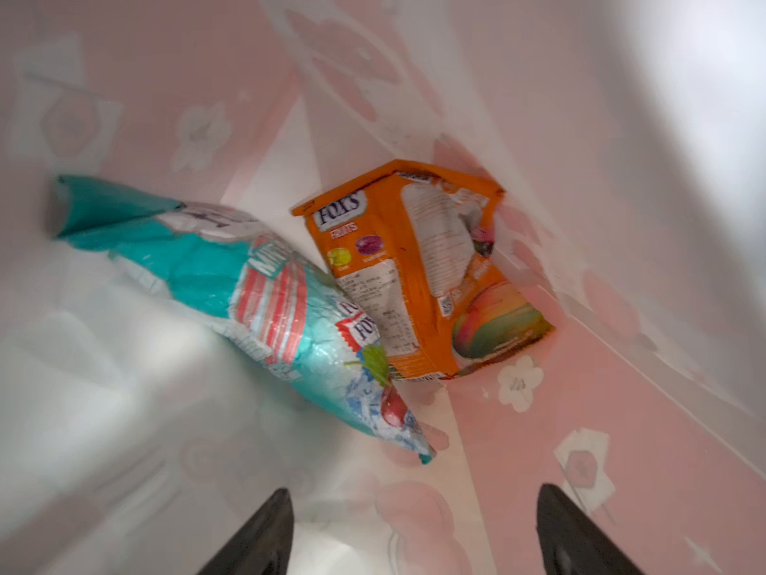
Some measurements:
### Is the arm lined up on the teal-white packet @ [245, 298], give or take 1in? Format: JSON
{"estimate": false}

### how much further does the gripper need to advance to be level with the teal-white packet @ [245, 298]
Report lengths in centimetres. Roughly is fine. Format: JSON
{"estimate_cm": 7}

